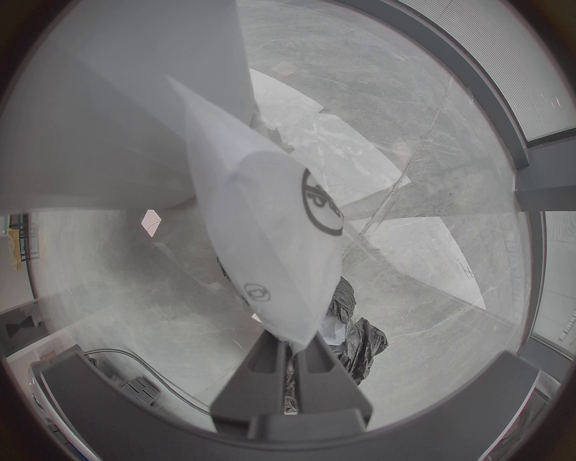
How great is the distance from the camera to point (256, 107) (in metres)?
0.131

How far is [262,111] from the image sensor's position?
13.1 centimetres
